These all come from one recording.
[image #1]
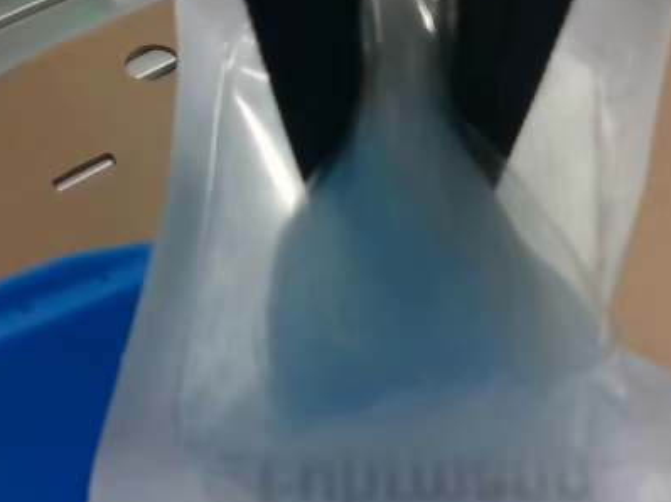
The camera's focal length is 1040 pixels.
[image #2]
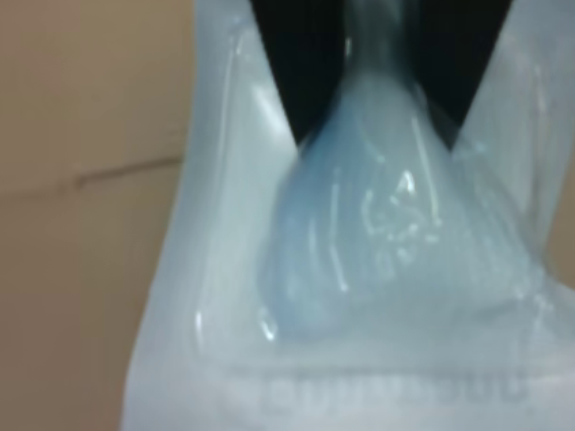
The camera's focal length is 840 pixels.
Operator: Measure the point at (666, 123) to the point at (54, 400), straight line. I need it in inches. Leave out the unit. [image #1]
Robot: 11.8
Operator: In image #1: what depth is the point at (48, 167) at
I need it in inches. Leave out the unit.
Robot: 17.4
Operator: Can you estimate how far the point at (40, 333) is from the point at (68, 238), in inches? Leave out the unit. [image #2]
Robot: 1.2
